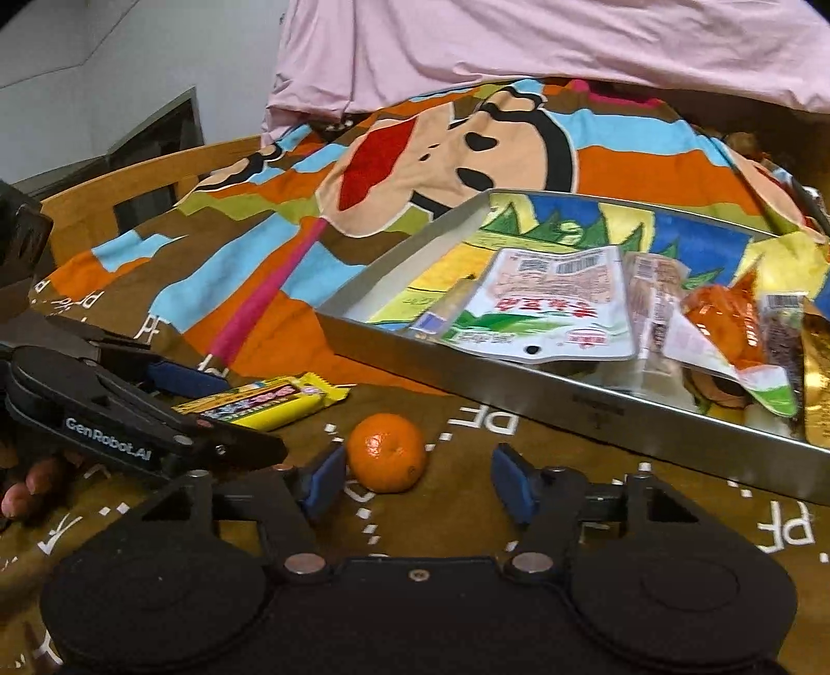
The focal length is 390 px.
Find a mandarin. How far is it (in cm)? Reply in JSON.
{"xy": [386, 451], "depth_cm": 15.1}
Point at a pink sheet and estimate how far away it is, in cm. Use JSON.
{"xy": [519, 52], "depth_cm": 48.1}
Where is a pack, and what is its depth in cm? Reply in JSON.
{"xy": [270, 400], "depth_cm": 19.6}
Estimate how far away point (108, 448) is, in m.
0.099
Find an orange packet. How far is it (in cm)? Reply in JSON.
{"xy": [727, 322], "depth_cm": 14.9}
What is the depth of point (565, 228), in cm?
33.1
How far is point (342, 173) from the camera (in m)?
0.399
